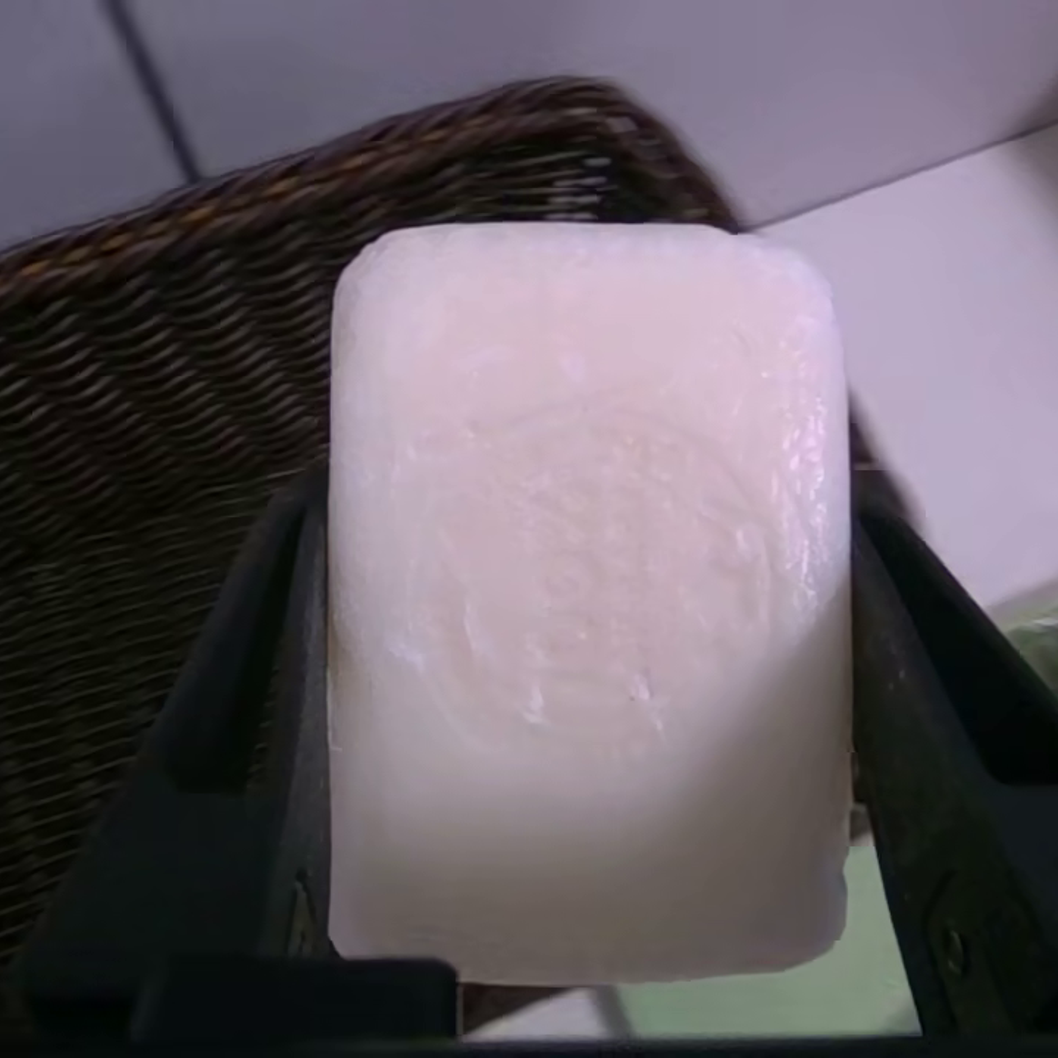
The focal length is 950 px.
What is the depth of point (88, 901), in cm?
7.4
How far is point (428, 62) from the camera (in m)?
0.240
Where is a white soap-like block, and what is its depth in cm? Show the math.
Pixel: (591, 516)
Opposite edges: (589, 225), (589, 982)
Size in pixels = 982 - 225 = 757 px
True size ≈ 9.0 cm
Distance from the camera = focal length * true size / size in pixels = 950 * 9.0 / 757 = 11.3 cm
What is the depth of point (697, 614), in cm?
11.0
